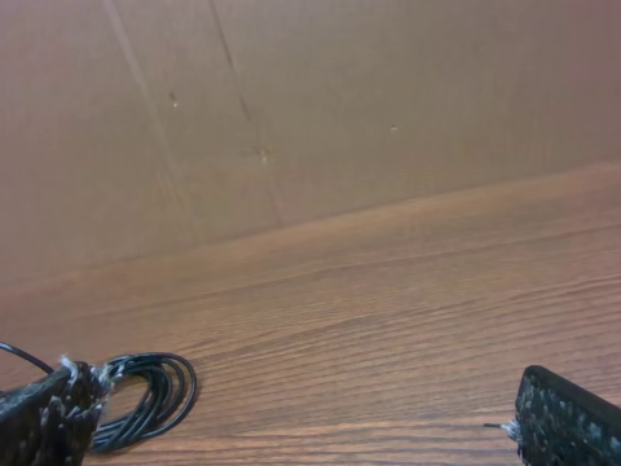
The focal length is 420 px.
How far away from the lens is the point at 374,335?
378 millimetres

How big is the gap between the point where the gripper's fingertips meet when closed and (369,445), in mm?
221

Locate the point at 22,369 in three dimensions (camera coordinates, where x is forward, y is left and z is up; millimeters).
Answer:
(496, 340, -161)

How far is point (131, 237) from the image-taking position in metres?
0.702

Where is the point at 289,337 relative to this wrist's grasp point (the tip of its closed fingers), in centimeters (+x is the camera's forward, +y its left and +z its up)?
(31.5, 2.1, -6.7)

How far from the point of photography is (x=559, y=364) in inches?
11.65

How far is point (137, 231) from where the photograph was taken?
0.695 m

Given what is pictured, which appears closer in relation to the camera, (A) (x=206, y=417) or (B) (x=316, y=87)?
(A) (x=206, y=417)

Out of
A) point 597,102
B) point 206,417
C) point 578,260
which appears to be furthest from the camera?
point 597,102

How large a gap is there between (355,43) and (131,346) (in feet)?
1.485

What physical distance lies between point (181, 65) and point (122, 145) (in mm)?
158

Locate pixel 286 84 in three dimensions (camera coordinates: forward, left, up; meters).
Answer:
(0.563, 0.032, 0.199)

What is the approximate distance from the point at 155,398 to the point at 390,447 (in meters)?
0.213

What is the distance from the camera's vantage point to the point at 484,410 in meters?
0.281

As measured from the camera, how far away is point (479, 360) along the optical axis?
0.319 meters

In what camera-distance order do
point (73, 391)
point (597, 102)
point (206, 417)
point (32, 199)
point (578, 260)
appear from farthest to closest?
point (32, 199) > point (597, 102) > point (578, 260) > point (206, 417) > point (73, 391)

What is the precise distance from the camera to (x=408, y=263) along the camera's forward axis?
0.466 metres

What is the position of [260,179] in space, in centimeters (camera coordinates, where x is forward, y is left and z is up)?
(62.6, 7.4, 8.0)

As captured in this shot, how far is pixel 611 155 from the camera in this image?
0.539 metres

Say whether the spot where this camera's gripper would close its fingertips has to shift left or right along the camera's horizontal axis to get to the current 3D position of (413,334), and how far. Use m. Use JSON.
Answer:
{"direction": "right", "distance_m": 0.089}

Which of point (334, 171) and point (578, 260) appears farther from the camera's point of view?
point (334, 171)

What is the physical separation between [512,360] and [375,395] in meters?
0.106

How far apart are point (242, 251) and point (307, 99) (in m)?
0.234

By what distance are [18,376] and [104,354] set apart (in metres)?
0.110

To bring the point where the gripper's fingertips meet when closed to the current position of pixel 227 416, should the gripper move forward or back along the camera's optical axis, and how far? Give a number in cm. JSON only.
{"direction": "forward", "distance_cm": 24.7}

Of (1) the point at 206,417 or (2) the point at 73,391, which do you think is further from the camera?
(1) the point at 206,417

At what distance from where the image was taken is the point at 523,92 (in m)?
0.524
